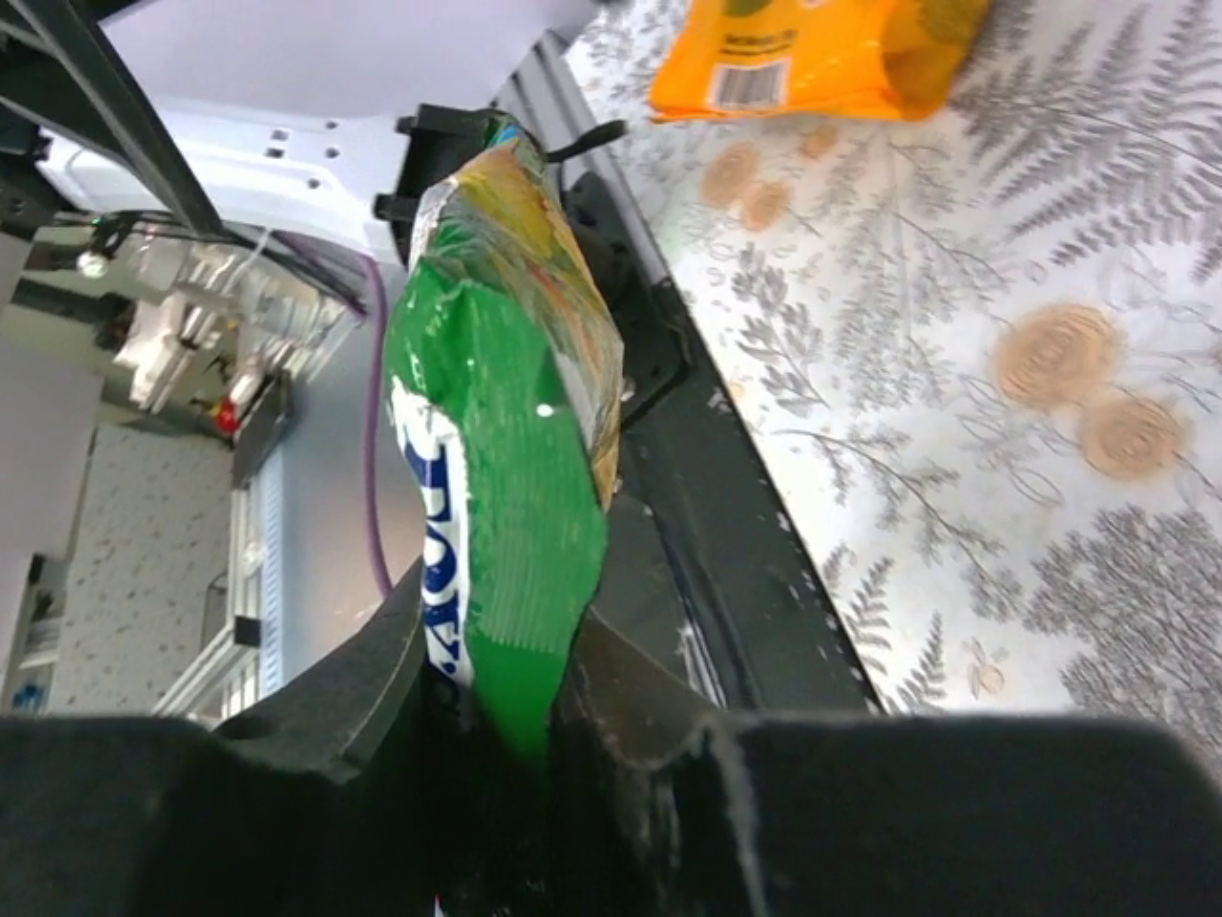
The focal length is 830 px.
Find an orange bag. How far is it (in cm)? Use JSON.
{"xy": [854, 58], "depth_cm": 33.0}
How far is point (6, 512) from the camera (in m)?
2.213
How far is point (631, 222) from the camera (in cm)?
51.4
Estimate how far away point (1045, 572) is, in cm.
27.3
